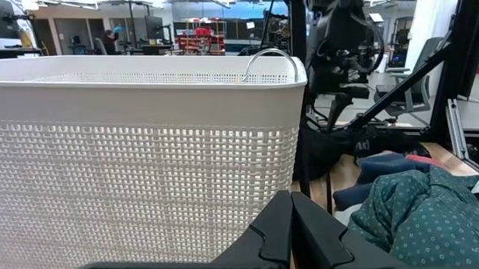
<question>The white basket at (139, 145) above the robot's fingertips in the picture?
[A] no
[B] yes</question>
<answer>[B]</answer>
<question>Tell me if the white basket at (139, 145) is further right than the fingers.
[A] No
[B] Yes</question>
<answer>[A]</answer>
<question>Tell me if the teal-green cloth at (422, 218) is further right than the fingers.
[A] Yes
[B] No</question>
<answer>[A]</answer>
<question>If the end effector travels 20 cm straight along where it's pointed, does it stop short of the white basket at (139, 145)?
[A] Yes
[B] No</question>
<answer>[B]</answer>
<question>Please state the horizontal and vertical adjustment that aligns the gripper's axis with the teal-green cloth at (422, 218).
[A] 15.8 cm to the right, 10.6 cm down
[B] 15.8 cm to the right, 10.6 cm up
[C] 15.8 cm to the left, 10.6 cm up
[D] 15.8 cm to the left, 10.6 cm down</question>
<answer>[A]</answer>
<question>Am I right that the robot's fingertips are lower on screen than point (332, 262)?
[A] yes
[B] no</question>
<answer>[B]</answer>
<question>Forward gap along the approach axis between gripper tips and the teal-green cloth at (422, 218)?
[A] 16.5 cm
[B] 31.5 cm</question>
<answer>[A]</answer>
